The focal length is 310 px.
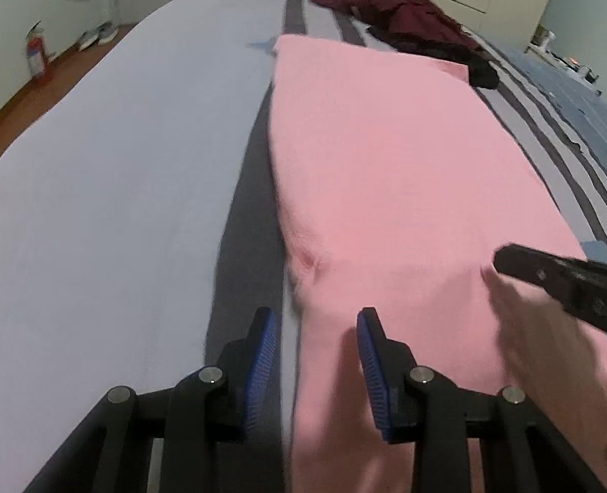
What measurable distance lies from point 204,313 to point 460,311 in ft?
0.496

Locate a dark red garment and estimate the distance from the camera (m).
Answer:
[401, 13], 0.433 m

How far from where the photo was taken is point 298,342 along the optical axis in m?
0.161

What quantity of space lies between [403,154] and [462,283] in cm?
12.3

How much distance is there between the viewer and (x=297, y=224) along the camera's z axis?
191 mm

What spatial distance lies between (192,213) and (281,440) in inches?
5.98

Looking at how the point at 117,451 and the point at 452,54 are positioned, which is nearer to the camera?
the point at 117,451

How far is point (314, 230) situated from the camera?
0.625 ft

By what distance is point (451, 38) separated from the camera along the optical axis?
0.456 metres

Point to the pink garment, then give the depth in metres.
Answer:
(391,185), 0.224 metres

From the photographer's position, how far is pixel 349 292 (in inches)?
6.76

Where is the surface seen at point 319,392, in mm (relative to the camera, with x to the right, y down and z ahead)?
(7, 72, 142)

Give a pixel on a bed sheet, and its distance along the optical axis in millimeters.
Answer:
[98, 206], 198 millimeters

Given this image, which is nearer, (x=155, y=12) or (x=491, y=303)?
(x=491, y=303)

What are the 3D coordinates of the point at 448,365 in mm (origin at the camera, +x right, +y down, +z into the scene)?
(80, 67, 152)

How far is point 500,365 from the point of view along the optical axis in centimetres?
15.2

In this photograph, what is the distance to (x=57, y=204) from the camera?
0.635 ft

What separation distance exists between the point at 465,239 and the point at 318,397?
0.487ft

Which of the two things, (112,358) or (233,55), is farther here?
(233,55)

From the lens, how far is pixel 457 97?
337 mm
